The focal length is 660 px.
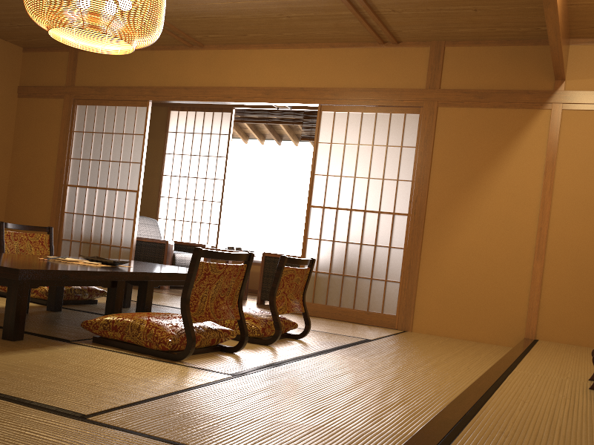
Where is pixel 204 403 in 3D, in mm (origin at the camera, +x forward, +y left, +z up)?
(2350, 334, -651)

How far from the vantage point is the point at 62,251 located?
10830 millimetres

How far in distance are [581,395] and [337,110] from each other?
3.80 metres

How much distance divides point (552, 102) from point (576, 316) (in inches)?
67.2

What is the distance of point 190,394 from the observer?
96.5 inches

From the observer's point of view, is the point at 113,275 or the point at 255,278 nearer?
the point at 113,275

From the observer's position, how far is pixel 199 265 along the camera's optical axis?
3.10m

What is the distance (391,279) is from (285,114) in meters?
2.53

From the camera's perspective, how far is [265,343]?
153 inches

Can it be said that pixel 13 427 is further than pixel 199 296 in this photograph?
No

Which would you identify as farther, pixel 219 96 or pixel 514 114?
pixel 219 96

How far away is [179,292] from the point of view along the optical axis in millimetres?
6914

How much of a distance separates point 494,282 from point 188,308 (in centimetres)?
307

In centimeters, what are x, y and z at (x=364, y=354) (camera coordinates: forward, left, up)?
(394, -41, -80)

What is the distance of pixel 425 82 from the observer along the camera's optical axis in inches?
225

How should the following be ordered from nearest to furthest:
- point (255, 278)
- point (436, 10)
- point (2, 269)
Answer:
point (2, 269), point (436, 10), point (255, 278)

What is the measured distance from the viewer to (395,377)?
3.27 m

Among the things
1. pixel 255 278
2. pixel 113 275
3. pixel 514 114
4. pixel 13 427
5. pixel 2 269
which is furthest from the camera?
pixel 255 278

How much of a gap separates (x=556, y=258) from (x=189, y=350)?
332 centimetres

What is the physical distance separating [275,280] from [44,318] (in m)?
1.42

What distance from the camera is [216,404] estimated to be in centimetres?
234

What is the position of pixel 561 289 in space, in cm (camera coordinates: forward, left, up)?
(510, -208, -53)

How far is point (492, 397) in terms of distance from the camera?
8.35 feet
